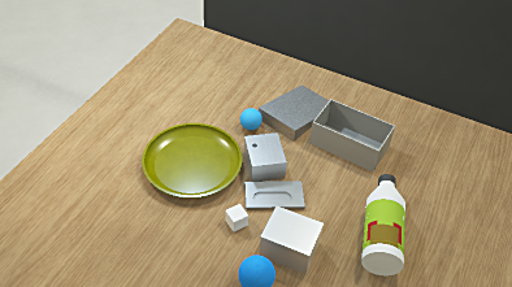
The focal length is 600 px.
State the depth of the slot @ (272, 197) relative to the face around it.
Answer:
0.004m
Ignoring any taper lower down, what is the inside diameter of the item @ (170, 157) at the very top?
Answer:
0.172m
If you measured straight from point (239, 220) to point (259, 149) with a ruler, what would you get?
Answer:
0.147m
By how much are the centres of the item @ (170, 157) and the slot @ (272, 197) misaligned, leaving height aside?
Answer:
0.164m
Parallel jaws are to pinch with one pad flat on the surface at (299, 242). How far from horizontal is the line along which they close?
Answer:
89°
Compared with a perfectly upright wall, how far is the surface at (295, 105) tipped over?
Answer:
78°
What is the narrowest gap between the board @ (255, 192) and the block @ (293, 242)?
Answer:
0.032m
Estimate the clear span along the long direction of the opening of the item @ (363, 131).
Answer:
0.129m
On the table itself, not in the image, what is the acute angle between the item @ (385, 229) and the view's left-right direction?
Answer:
79°
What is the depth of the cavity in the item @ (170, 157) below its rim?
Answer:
0.016m
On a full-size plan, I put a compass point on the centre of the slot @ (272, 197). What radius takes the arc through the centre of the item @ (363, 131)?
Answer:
0.206m
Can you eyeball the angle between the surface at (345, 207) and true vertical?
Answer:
90°
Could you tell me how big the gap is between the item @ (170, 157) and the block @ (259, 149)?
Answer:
0.008m
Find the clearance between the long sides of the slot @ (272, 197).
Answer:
0.029m
